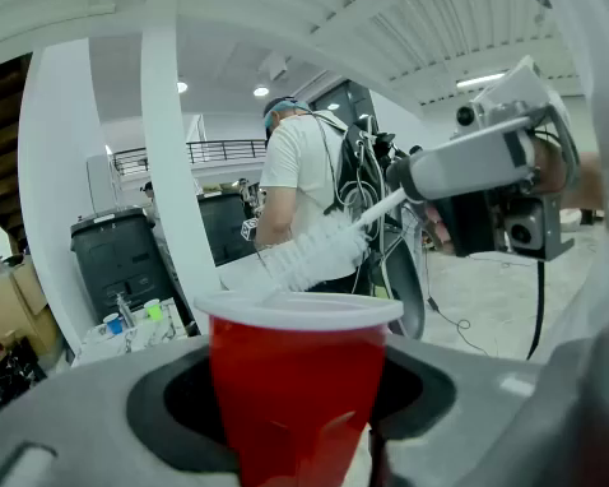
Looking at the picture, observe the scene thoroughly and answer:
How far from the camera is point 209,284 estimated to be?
1026 mm

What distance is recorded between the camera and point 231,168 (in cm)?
460.1

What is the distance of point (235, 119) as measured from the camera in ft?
14.903

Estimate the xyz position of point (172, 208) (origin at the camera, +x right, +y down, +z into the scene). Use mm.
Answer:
(-685, -182, 868)

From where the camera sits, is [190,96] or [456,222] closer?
[456,222]

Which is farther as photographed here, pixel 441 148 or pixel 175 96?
pixel 175 96

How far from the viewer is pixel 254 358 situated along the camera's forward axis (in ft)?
0.212

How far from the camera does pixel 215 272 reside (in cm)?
104.9

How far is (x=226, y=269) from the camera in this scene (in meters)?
1.132

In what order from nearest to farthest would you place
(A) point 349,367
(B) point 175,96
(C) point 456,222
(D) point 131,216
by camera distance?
1. (A) point 349,367
2. (C) point 456,222
3. (B) point 175,96
4. (D) point 131,216

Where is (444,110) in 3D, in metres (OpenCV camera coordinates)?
(3.395, -3.183, 3.505)

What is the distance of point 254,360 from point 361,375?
45 mm

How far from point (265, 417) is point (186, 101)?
5.924 meters

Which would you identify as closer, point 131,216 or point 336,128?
point 336,128

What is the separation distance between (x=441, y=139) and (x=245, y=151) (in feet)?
16.297

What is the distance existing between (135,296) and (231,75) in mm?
5261

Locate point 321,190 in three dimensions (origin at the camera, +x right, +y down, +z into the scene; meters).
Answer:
(0.055, -0.168, 0.595)

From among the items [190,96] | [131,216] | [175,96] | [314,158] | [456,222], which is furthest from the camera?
[190,96]

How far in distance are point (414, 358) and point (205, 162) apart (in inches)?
208.35

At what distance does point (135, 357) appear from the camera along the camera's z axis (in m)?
0.058

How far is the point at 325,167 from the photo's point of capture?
57.4cm

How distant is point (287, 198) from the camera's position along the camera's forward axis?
582 millimetres

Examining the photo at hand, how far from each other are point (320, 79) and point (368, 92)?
4.557 feet
